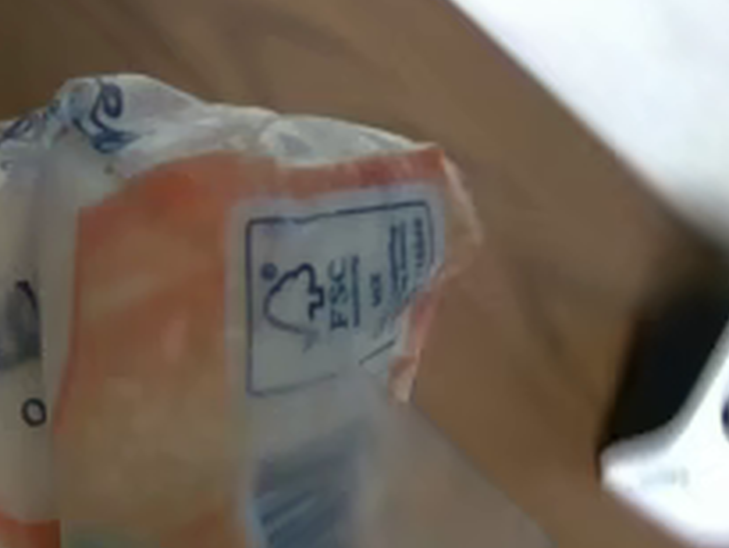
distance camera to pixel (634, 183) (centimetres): 66.8
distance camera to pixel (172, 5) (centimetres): 51.2
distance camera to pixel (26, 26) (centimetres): 46.8
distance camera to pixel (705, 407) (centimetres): 55.6
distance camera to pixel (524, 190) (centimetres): 61.8
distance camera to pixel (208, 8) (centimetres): 52.3
